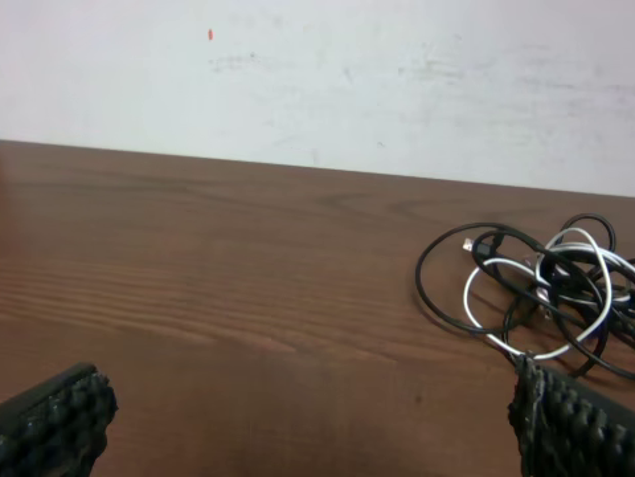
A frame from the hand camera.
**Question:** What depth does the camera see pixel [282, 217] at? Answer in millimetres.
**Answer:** 488mm

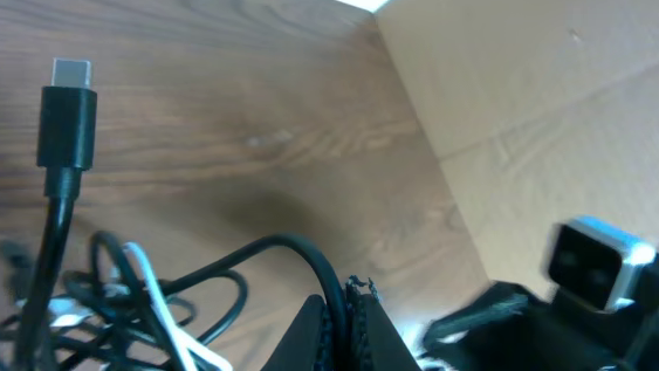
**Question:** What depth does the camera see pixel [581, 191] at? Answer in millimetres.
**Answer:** 746mm

